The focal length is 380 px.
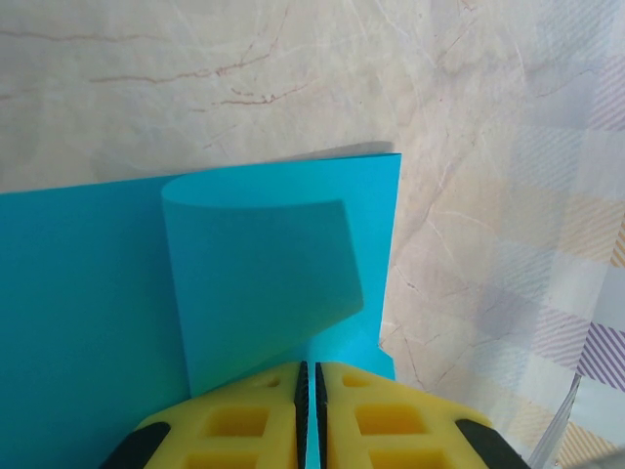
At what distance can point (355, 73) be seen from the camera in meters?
0.081

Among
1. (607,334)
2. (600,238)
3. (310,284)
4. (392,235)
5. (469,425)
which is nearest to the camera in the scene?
(469,425)

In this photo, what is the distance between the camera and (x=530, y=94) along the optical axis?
0.151 meters

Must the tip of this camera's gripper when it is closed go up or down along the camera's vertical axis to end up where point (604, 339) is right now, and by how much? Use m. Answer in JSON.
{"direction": "down", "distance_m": 0.112}

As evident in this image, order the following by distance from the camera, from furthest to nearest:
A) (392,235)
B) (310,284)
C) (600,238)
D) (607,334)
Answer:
(607,334)
(600,238)
(392,235)
(310,284)

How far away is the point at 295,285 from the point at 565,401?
59.6 cm

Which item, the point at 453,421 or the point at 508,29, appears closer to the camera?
the point at 453,421

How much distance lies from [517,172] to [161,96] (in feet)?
0.506

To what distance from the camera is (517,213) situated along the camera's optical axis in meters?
0.176

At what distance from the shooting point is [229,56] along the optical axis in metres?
0.060

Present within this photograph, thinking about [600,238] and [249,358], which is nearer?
[249,358]

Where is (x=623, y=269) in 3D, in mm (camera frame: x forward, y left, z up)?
(509, -425, -45)

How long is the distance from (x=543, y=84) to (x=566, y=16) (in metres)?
0.028

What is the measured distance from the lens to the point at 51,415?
5.6 cm

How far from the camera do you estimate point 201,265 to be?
0.212 ft

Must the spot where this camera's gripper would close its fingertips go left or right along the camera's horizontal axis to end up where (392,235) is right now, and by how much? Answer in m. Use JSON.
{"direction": "right", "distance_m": 0.023}

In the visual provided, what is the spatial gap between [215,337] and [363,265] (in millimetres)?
41

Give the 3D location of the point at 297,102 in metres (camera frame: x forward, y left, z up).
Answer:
(0.072, 0.002, 0.025)

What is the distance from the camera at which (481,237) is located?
0.154m

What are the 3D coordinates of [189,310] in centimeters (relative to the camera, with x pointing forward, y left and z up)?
(6.5, 2.0, -1.3)

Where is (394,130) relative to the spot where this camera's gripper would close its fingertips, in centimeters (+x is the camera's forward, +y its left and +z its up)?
(0.2, -2.1, 6.1)

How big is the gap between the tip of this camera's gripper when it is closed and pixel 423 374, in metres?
0.073

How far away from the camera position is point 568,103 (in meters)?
0.188

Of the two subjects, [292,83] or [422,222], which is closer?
[292,83]

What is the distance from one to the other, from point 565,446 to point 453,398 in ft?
1.979

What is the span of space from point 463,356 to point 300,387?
127 millimetres

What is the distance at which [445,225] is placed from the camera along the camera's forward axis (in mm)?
128
